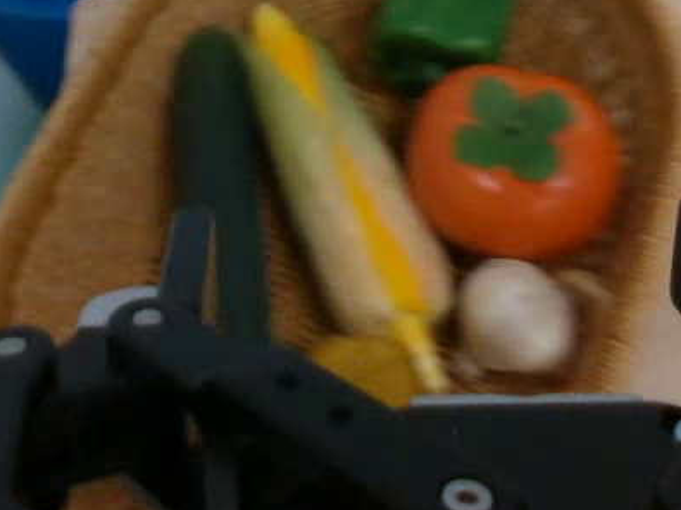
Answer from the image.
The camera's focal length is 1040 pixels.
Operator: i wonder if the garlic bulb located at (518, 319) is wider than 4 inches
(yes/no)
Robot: no
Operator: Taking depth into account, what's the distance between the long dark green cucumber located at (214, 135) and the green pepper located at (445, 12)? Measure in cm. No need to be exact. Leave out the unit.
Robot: 12
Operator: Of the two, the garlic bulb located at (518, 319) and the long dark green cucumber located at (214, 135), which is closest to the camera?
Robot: garlic bulb
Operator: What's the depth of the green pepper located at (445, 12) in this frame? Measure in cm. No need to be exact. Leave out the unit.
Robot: 48
